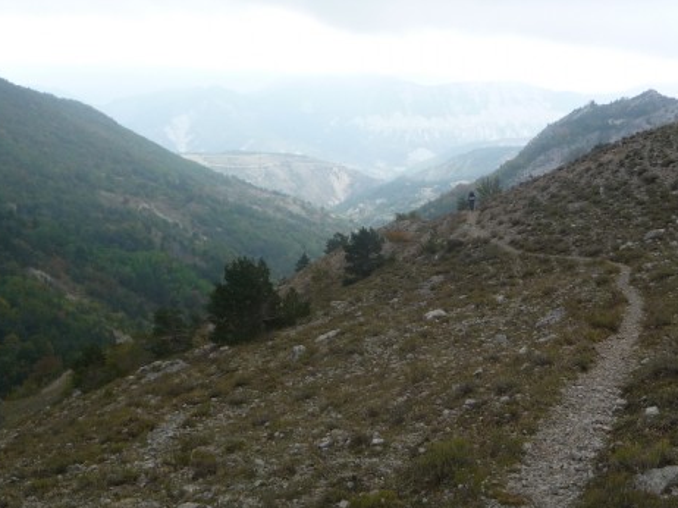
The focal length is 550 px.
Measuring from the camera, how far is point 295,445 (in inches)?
636

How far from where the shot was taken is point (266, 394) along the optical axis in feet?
72.5

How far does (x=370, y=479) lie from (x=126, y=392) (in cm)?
1918

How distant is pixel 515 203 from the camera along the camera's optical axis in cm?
4919

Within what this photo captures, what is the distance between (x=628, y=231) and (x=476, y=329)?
52.8 feet

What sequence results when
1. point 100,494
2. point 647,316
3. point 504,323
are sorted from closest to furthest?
1. point 100,494
2. point 647,316
3. point 504,323

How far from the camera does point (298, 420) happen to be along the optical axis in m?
18.2

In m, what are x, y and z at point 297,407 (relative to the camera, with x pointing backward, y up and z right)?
(-19.62, -5.48, -1.38)

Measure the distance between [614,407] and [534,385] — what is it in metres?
2.52

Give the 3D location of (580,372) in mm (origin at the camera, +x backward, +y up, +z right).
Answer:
(-15972, -3686, 7504)

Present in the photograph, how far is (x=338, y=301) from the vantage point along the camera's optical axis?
128 ft

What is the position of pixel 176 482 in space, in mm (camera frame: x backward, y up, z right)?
(-15408, -6239, -4280)

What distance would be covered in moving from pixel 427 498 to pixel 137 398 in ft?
59.8

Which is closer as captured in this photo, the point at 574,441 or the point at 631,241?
the point at 574,441

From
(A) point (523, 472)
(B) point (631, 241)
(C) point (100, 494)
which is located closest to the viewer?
(A) point (523, 472)

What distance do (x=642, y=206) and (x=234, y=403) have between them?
97.1 ft

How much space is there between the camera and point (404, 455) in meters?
13.6

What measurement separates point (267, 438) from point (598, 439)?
9934 millimetres

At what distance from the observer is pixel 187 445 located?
1797cm

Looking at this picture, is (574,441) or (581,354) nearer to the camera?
(574,441)

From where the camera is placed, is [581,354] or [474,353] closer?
[581,354]

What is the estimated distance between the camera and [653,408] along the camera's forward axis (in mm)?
11865

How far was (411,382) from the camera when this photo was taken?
18938mm
